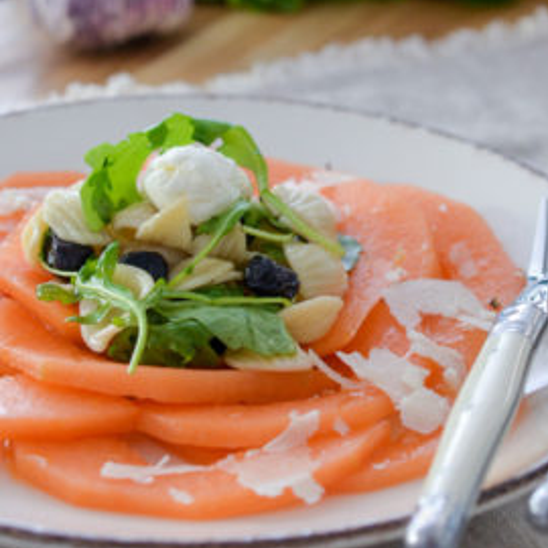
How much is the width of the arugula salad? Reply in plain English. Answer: Something like 0.100 m.
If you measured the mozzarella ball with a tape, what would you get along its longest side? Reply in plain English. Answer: Somewhere around 0.035 m.
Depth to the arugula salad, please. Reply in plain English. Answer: Its depth is about 0.544 m.
